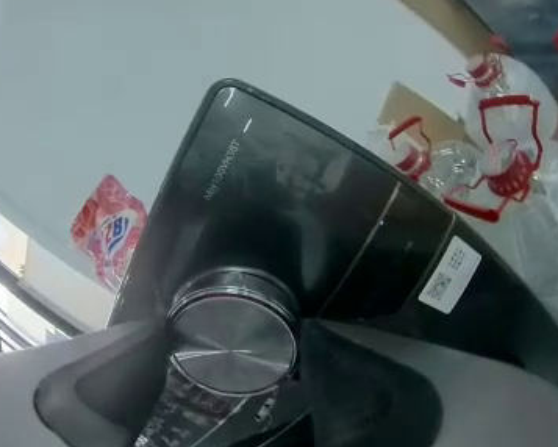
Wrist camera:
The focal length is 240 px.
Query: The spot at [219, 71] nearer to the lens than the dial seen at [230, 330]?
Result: no
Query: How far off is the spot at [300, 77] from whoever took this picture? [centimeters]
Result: 78.4cm
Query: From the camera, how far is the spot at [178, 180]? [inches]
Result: 3.7in
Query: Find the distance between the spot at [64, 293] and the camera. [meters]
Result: 1.335m
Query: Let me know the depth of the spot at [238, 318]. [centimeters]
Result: 10.2cm
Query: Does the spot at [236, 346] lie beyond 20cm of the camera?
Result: no
